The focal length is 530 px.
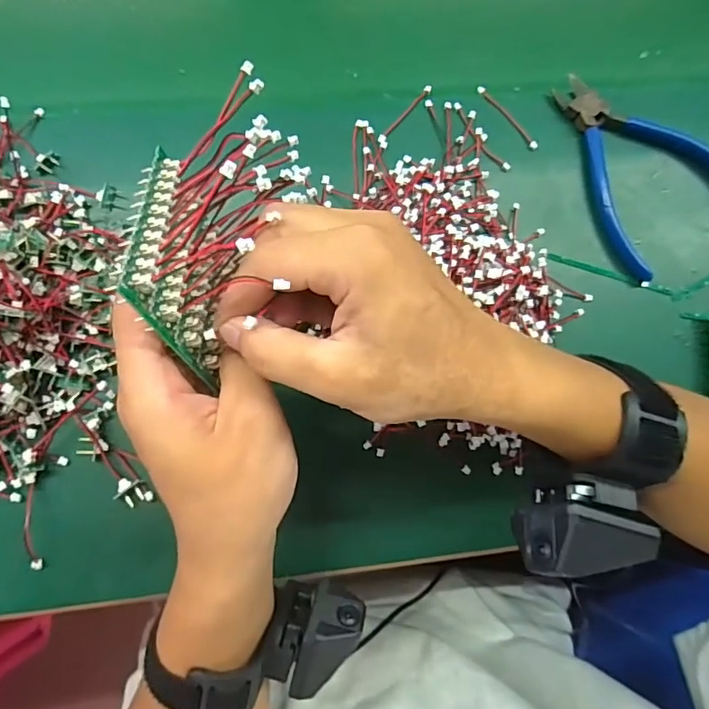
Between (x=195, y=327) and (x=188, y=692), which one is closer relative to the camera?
(x=195, y=327)

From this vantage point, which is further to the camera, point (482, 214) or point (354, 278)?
point (482, 214)

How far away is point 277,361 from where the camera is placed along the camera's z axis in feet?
0.654

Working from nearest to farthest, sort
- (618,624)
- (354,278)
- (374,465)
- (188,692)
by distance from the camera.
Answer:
(354,278) → (188,692) → (374,465) → (618,624)

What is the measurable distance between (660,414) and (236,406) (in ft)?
0.579

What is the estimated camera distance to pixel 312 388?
0.198 meters

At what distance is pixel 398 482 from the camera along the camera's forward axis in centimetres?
32.3

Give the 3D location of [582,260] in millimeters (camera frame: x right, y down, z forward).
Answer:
(152, -63, 346)

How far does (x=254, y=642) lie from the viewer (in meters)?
0.259

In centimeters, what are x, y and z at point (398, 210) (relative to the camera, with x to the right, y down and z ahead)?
(2.7, -8.7, 31.6)

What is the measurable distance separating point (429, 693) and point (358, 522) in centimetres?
12.0

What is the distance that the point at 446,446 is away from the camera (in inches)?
12.79

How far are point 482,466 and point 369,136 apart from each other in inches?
8.86

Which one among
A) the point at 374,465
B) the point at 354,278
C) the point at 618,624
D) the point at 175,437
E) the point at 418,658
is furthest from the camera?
the point at 618,624

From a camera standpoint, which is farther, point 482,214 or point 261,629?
point 482,214

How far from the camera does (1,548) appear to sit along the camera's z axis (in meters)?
0.308

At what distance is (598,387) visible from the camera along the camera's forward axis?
21.7 centimetres

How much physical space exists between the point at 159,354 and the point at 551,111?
0.311 metres

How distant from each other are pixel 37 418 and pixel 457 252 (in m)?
0.258

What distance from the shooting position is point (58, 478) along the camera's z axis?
0.314 meters

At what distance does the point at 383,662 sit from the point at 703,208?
1.275ft

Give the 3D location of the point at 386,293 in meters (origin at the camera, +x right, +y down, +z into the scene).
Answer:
(0.011, -0.021, 0.183)

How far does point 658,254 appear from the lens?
13.80 inches
